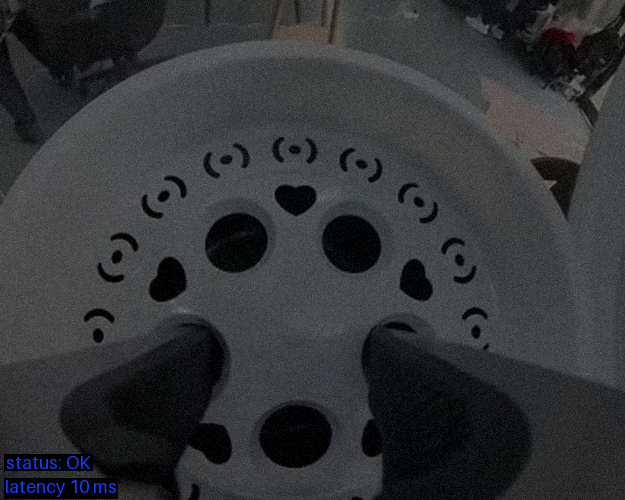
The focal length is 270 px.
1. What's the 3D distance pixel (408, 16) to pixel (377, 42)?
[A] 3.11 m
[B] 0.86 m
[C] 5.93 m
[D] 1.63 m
[B]
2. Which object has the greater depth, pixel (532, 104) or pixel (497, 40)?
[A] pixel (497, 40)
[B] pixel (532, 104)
[A]
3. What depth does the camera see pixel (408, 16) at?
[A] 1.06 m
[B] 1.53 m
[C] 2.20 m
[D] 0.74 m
[C]
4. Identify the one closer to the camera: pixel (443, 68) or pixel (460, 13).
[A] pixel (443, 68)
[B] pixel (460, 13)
[A]
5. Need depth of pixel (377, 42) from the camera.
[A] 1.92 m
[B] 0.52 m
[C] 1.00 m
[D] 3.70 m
[A]
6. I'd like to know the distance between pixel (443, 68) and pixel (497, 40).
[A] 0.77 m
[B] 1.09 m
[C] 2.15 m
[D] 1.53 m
[D]
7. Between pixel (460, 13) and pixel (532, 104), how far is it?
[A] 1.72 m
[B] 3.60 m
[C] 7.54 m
[A]
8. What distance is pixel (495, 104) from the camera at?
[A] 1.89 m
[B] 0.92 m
[A]
